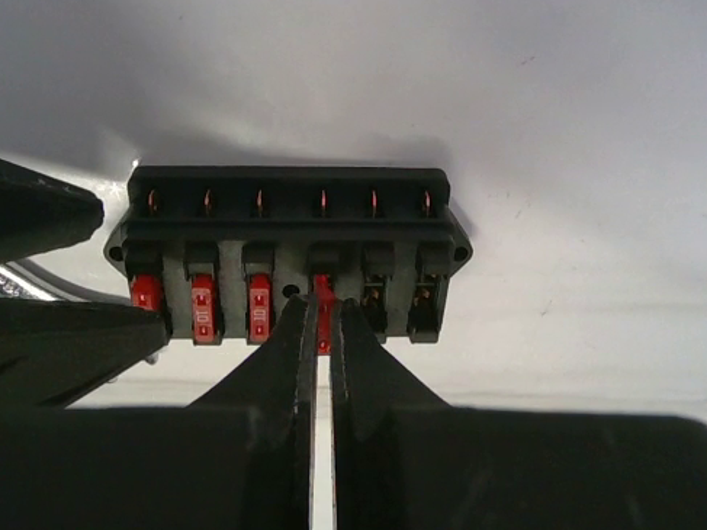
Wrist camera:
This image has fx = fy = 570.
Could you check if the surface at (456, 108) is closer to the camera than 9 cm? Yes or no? no
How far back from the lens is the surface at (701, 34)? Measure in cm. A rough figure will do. 16 cm
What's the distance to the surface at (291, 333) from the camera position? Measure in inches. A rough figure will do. 4 in
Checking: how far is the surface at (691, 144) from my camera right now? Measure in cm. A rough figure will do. 18 cm
